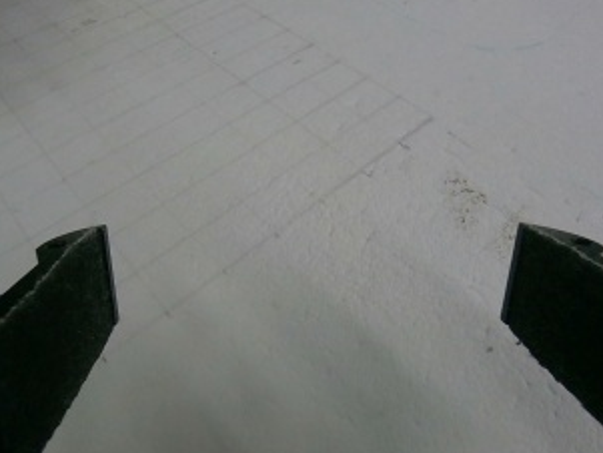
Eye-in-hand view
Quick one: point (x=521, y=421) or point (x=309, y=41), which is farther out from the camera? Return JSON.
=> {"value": "point (x=309, y=41)"}
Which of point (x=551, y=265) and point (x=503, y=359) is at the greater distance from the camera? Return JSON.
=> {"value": "point (x=503, y=359)"}
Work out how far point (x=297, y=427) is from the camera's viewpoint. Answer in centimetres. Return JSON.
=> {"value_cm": 12.2}
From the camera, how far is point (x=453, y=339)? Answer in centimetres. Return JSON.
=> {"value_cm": 14.0}
